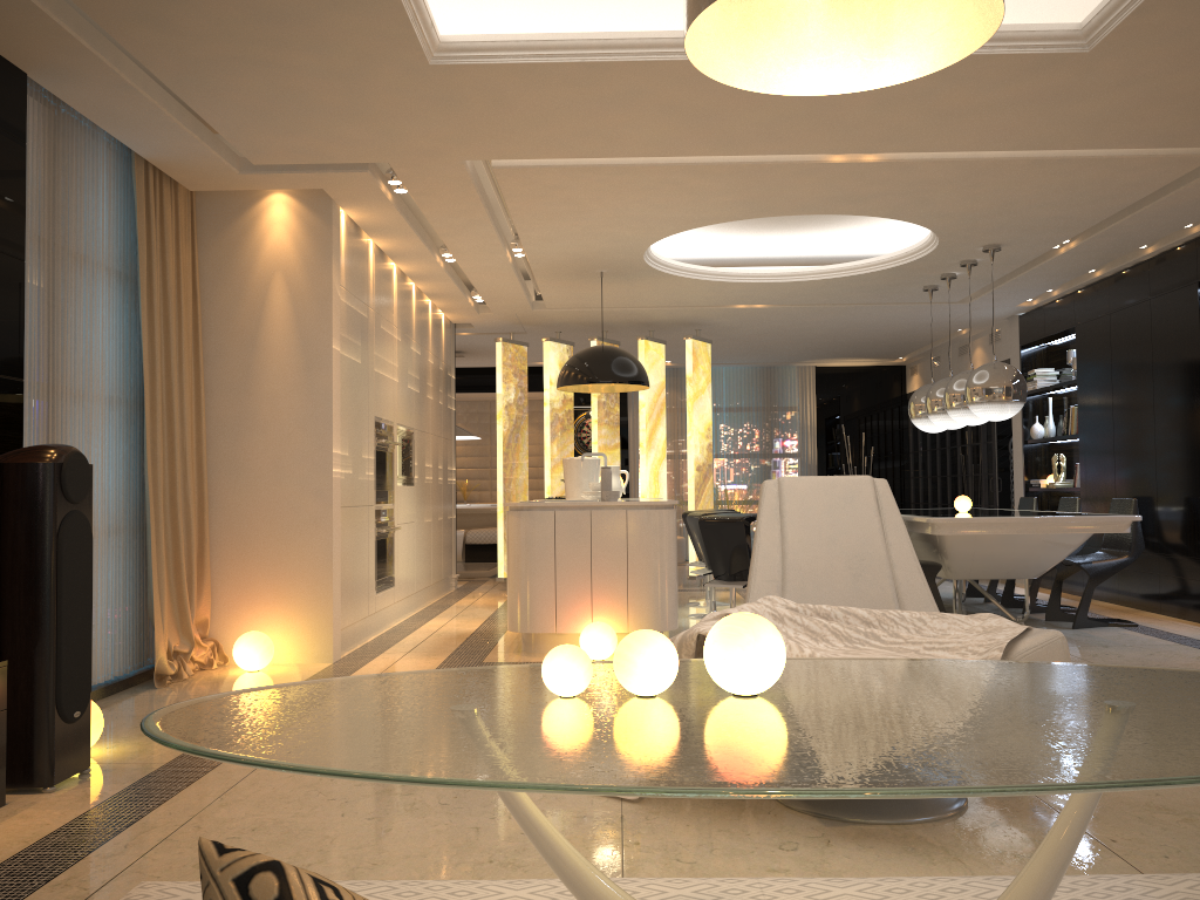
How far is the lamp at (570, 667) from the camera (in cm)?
182.8
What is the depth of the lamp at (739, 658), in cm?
182.4
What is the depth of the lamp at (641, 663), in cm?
182.7
